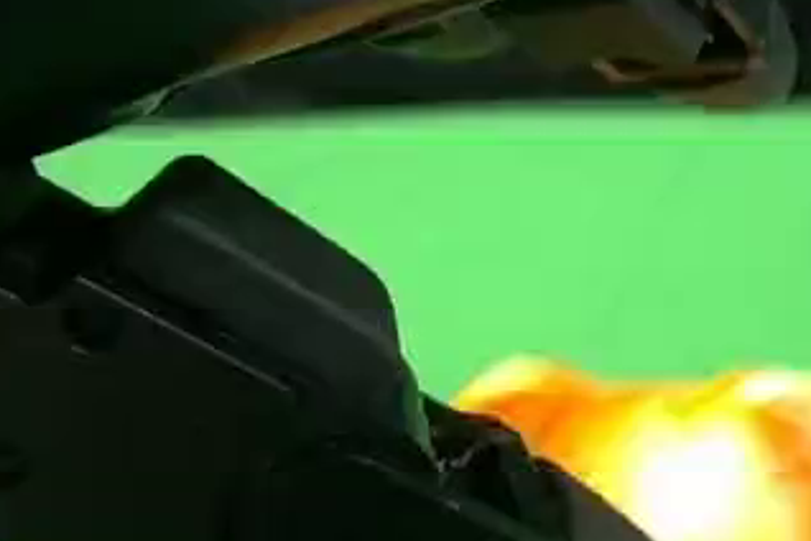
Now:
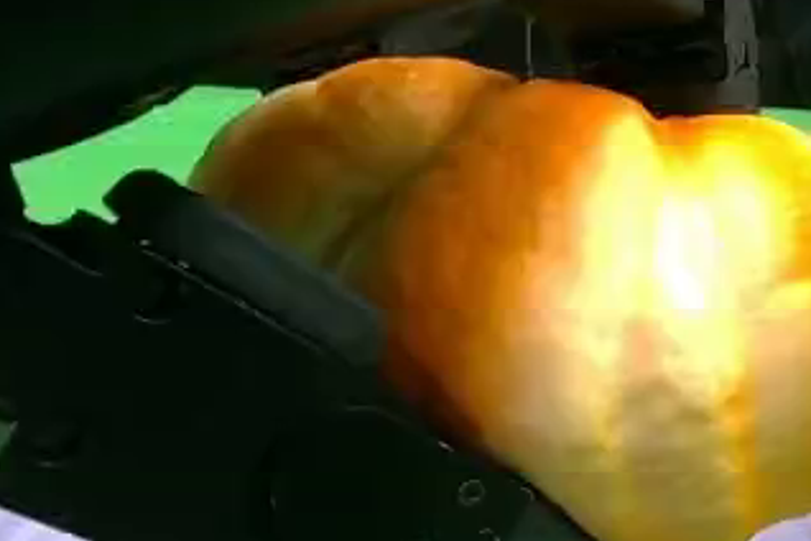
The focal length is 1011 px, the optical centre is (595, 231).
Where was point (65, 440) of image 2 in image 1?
on the gripper
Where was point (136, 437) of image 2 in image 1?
on the gripper
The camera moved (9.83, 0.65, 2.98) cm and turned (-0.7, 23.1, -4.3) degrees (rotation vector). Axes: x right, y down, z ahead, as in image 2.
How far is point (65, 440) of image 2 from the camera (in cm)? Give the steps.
In image 1: it moves with the camera, so can't triangulate
Depth ≈ 7.8 cm
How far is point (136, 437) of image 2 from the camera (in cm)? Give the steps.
In image 1: it moves with the camera, so can't triangulate
Depth ≈ 8.0 cm
